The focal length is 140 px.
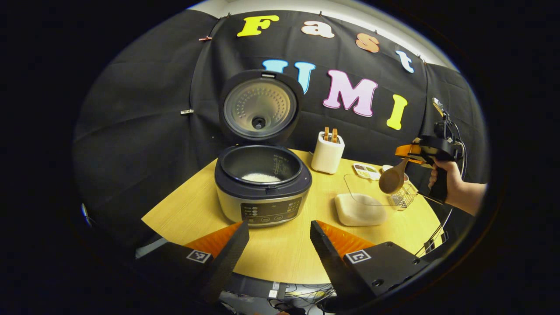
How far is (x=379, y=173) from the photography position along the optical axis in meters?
0.691

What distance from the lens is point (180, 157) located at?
782 millimetres

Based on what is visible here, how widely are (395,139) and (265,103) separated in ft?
3.165

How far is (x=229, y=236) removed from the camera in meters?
0.104

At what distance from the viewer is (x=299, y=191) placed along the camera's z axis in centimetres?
27.4

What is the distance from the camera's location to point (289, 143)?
34.51 inches

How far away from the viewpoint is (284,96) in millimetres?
345

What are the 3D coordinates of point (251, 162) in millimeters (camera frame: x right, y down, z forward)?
(-91, 4, 440)

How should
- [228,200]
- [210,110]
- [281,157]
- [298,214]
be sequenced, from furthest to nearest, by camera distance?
[210,110] → [281,157] → [298,214] → [228,200]

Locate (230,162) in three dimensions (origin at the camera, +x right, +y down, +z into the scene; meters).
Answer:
(-0.137, 0.002, 0.365)

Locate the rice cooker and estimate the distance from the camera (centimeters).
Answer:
(262,185), 26.4 centimeters

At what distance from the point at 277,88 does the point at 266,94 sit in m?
0.038

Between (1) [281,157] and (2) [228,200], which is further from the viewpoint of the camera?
(1) [281,157]

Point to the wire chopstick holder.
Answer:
[402, 197]

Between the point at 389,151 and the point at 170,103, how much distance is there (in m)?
1.514

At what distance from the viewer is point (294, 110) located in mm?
383

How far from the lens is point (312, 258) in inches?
9.55

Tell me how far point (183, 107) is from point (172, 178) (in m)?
0.542

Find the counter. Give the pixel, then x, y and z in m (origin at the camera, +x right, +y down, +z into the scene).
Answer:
(289,253), at (0.021, 0.240, 0.254)

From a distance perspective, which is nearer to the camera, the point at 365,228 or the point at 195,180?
the point at 365,228

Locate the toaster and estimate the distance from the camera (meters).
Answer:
[327,152], 0.577 meters
